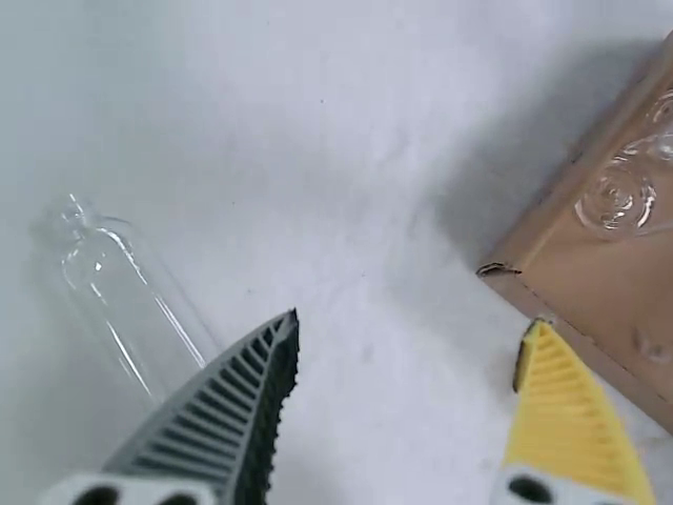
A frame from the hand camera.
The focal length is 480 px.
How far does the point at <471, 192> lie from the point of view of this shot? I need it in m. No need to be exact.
The camera is 0.21 metres from the point at <471, 192>.
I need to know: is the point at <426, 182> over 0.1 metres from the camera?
Yes
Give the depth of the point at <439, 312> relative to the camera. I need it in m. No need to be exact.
It's roughly 0.21 metres from the lens.
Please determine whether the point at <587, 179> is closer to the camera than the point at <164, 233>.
Yes
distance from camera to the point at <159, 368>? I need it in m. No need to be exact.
Approximately 0.21 metres.
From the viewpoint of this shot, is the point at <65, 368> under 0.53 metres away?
Yes
